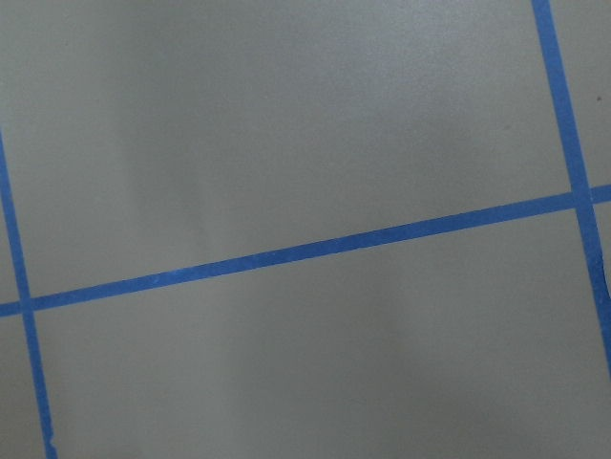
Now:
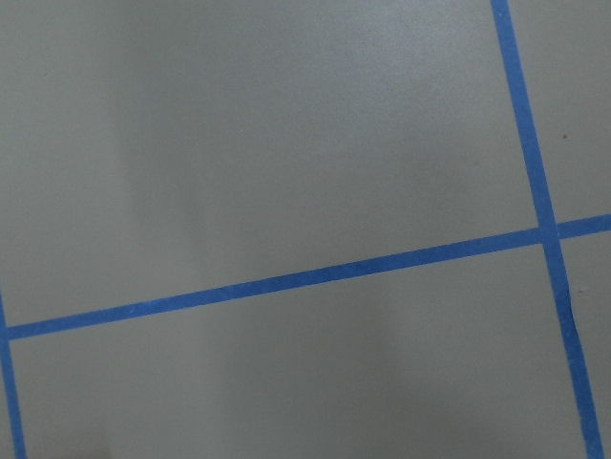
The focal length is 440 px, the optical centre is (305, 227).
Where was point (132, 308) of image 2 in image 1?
[156, 278]
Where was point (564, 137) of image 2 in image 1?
[599, 99]
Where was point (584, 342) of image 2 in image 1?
out of view
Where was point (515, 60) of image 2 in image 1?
[548, 21]
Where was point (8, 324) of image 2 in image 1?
[32, 295]
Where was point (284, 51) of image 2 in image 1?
[308, 15]
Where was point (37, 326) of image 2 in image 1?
[61, 296]
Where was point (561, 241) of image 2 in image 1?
[595, 206]
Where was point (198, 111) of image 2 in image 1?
[221, 78]
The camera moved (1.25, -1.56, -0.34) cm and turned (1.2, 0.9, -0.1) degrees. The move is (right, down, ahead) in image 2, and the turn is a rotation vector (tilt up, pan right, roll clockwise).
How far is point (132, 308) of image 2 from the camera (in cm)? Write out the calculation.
In image 1: (156, 278)
Lens distortion: small
With the camera's turn undone = (156, 278) rotated by (-1.2, -0.9, 0.1) degrees = (148, 287)
Shift in y = 287 − 308 = -21 px
Pixels from centre = 287 − 227 = 60 px
Depth = (focal length × move down − pixels from centre × move ahead) ÷ shift = (440 × (-1.56) − 60 × (-0.34)) ÷ (-21) = (-686.4 − (-20.4)) ÷ (-21) = -666 ÷ (-21) = 31.7 cm
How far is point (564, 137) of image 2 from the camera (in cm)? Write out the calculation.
In image 1: (599, 99)
Lens distortion: small
With the camera's turn undone = (599, 99) rotated by (-1.2, -0.9, 0.1) degrees = (588, 111)
Shift in y = 111 − 137 = -26 px
Pixels from centre = 111 − 227 = -116 px
Depth = (focal length × move down − pixels from centre × move ahead) ÷ shift = (440 × (-1.56) − (-116) × (-0.34)) ÷ (-26) = (-686.4 − 39.44) ÷ (-26) = -725.84 ÷ (-26) = 27.9 cm
